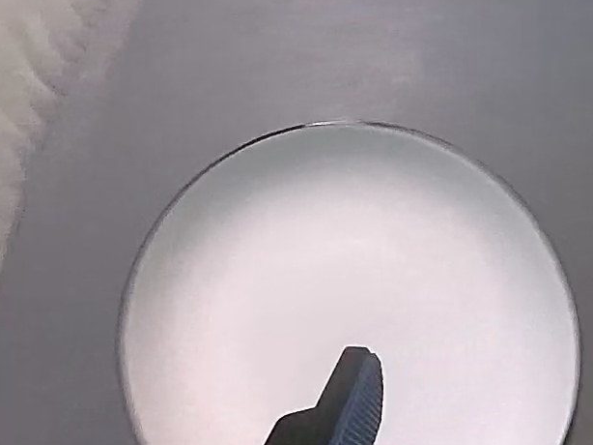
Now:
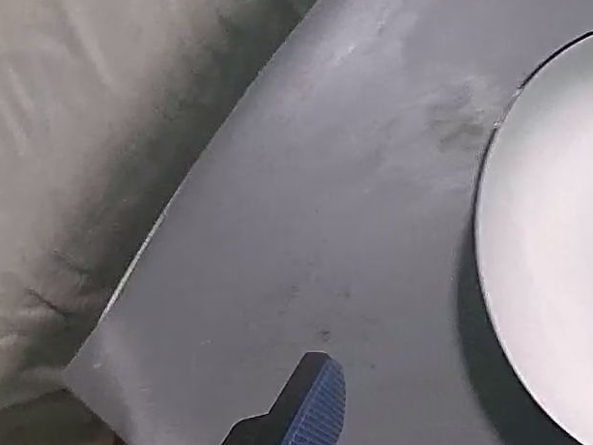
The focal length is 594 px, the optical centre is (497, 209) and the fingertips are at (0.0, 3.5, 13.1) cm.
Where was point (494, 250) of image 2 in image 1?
[154, 401]
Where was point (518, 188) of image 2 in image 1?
[167, 337]
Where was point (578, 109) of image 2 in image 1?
[221, 238]
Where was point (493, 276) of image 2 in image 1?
[156, 427]
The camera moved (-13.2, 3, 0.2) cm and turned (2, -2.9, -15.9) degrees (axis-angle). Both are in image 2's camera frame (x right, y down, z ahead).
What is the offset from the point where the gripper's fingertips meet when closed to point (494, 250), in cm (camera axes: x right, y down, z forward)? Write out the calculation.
In image 1: (154, 401)
Lens distortion: too large to triangulate
Depth ≈ 18.6 cm
Right of the camera = (x − centre x) × depth ÷ focal length = (494 − 497) × 18.6 ÷ 594 = -0.1 cm
Down from the camera = (y − centre y) × depth ÷ focal length = (250 − 209) × 18.6 ÷ 594 = 1.3 cm
From the fingertips = (right, down, depth) − fingertips = (-0.1, 1.3, 18.6) − (0.0, 3.5, 13.1) = (-0.1, -2.2, 5.5) cm
Between the fingers? no
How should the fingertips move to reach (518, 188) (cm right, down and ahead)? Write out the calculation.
In image 1: (167, 337)
Lens distortion: too large to triangulate
Depth ≈ 19.8 cm
Right of the camera = (x − centre x) × depth ÷ focal length = (518 − 497) × 19.8 ÷ 594 = 0.7 cm
Down from the camera = (y − centre y) × depth ÷ focal length = (188 − 209) × 19.8 ÷ 594 = -0.7 cm
From the fingertips = (right, down, depth) − fingertips = (0.7, -0.7, 19.8) − (0.0, 3.5, 13.1) = (0.7, -4.2, 6.7) cm
Between the fingers? no
